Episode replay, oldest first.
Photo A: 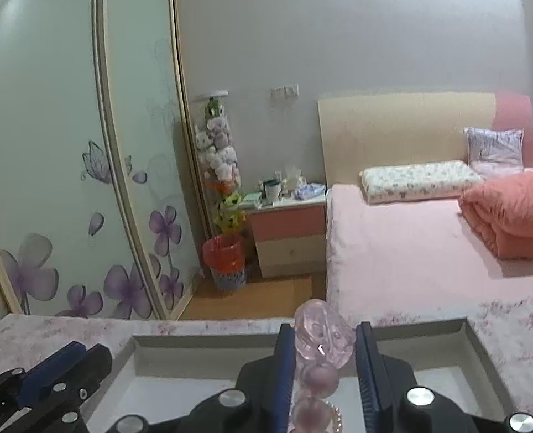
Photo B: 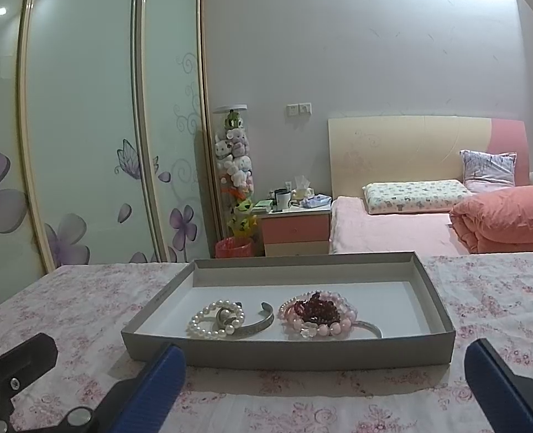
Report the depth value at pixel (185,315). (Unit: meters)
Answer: 0.41
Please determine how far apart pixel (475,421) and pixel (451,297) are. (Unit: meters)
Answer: 0.20
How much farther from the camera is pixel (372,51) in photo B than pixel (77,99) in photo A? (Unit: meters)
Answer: 0.88
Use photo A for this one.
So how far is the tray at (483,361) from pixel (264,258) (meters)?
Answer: 1.86
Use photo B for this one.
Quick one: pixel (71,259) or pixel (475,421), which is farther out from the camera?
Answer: pixel (71,259)
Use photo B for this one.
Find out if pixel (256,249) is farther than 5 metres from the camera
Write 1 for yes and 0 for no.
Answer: 0
